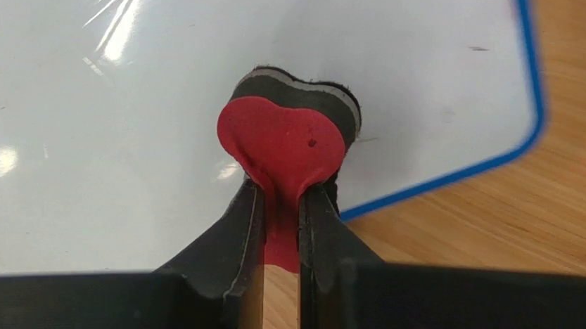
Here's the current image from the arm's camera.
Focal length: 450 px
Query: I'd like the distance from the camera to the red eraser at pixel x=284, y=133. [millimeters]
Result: 122 millimeters.
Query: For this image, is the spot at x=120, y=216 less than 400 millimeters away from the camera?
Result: Yes.
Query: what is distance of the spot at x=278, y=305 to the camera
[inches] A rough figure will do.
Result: 10 inches.
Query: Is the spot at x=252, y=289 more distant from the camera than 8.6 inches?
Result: No.
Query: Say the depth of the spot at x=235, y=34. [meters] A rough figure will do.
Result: 0.19 meters.
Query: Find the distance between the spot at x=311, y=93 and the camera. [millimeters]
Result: 126 millimeters.
